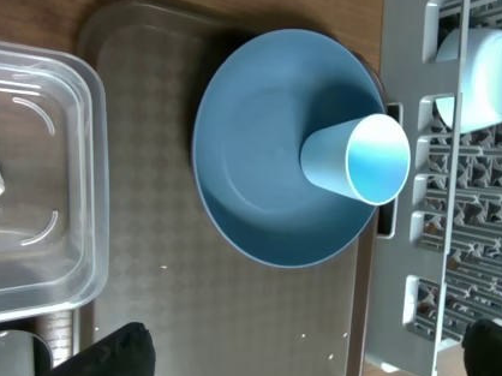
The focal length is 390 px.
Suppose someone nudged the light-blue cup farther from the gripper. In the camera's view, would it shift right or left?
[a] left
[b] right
b
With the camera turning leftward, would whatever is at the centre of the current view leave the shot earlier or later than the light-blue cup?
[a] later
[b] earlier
a
